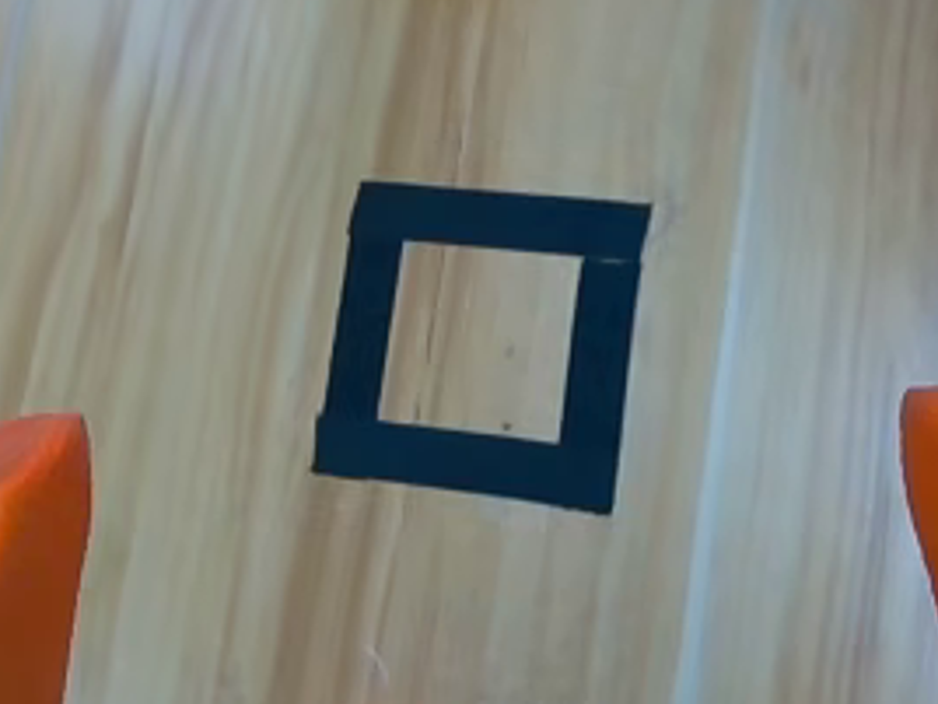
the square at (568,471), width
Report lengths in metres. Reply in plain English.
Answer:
The breadth of the square at (568,471) is about 0.099 m.
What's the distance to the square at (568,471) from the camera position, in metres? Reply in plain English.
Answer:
Measured from the camera, the square at (568,471) is 0.443 m away.
